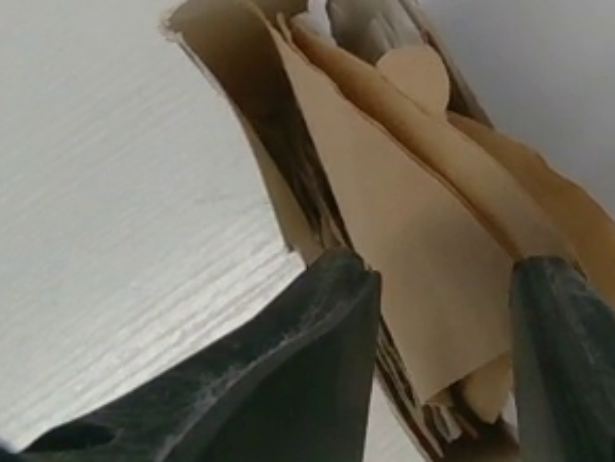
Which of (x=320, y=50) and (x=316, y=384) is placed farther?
(x=320, y=50)

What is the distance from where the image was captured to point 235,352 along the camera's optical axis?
0.343 feet

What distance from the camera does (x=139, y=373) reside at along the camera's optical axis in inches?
14.44

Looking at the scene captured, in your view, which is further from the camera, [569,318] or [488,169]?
[488,169]

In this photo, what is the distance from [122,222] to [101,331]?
0.04 m

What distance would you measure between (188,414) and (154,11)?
1.002 ft

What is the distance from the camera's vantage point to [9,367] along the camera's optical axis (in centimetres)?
37.3

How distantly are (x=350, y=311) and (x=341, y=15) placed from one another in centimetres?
13.2

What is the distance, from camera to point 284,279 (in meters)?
0.36

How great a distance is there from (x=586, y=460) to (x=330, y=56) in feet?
0.44

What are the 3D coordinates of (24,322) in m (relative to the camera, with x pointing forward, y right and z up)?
(0.373, -0.105, -0.034)

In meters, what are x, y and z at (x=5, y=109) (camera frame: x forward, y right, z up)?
(0.377, -0.115, 0.048)

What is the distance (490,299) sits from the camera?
0.560 ft

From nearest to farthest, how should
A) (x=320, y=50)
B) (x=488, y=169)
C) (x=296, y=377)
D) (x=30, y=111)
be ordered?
(x=296, y=377) < (x=488, y=169) < (x=320, y=50) < (x=30, y=111)

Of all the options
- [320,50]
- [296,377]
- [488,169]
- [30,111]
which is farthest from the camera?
[30,111]

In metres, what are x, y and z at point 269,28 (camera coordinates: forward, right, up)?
(0.215, -0.008, 0.047)

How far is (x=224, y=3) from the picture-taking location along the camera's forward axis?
22.8 cm

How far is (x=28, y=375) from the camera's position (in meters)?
0.37

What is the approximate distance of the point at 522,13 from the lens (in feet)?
1.15

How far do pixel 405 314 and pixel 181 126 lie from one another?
20.9cm

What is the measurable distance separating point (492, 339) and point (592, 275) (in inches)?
1.19

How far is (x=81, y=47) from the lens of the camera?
37.3 centimetres

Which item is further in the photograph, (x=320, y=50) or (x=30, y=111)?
(x=30, y=111)
